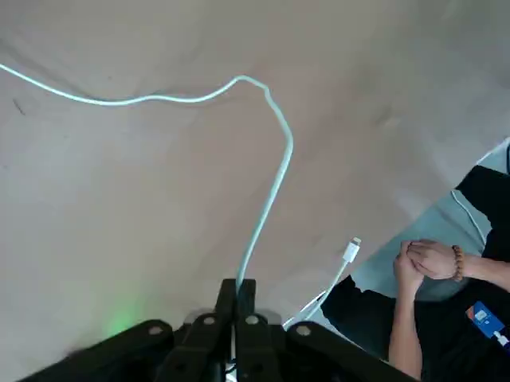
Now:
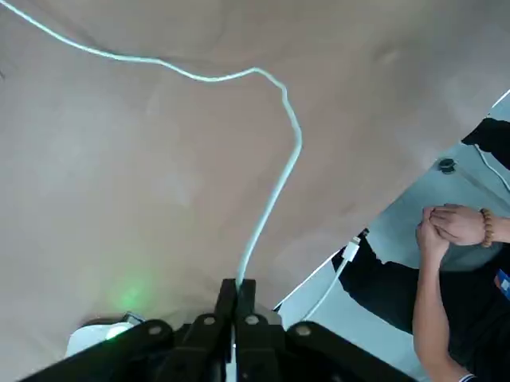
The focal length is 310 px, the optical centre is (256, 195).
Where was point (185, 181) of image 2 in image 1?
[191, 220]
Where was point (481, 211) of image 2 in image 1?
[453, 248]
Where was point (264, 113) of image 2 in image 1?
[274, 163]
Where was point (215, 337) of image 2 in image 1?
on the gripper
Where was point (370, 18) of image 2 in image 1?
[374, 89]
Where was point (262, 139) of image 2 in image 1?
[269, 186]
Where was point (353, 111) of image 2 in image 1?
[353, 166]
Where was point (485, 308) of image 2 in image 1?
[454, 337]
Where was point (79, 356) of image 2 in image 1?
on the gripper
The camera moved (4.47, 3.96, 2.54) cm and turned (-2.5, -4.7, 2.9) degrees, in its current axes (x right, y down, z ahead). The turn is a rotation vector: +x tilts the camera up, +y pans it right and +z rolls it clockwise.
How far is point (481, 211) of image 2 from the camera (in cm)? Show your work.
In image 1: (453, 248)
Lens distortion: small
Without the rotation = (453, 248) rotated by (2.5, 4.7, -2.9) degrees = (492, 226)
Parallax in y = 226 - 211 = 15 px
Pixels from centre = 226 - 195 = 31 px
Depth = (focal length * move down - pixels from centre * move ahead) / parallax = (310 * 3.96 - 31 * 2.54) / 15 = (1227.6 - 78.74) / 15 = 1148.86 / 15 = 76.6 cm
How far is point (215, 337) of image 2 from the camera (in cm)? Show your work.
In image 1: it moves with the camera, so can't triangulate
Depth ~ 10.1 cm
